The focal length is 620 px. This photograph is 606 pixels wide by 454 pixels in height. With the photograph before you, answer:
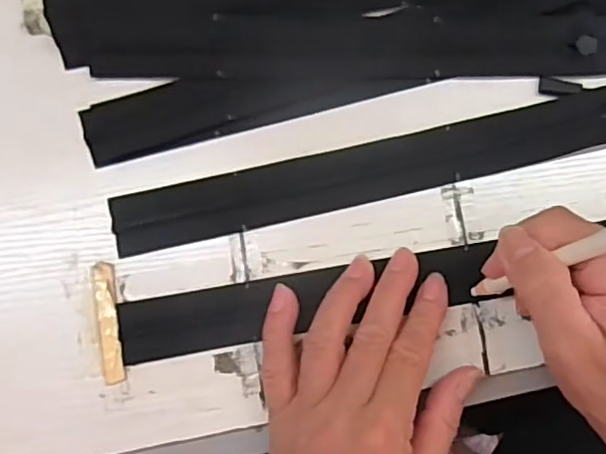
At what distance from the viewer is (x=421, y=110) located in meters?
0.33

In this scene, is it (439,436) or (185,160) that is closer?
(439,436)

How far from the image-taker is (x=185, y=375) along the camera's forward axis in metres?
0.32

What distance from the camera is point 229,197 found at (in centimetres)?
33.0

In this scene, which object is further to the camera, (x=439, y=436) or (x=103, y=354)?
(x=103, y=354)

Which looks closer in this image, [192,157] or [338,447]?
[338,447]

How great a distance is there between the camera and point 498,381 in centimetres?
31.2

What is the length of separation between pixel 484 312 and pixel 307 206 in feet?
0.35

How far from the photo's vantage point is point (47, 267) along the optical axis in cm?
32.8

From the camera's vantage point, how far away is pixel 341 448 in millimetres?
265

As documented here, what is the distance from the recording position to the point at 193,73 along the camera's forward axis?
1.111 ft

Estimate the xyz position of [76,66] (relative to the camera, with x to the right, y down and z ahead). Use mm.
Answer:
(-112, -81, 342)

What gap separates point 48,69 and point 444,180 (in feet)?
0.69

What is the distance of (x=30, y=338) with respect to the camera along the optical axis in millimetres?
322

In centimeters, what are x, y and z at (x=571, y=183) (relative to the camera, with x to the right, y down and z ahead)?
(14.6, -2.4, 32.2)

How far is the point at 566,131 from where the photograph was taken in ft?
1.06

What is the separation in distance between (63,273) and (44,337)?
32mm

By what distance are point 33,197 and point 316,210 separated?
0.14 m

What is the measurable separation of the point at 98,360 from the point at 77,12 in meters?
0.17

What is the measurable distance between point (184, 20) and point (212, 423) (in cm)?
20.3

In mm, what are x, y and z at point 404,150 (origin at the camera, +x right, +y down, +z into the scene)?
(55, -40, 330)
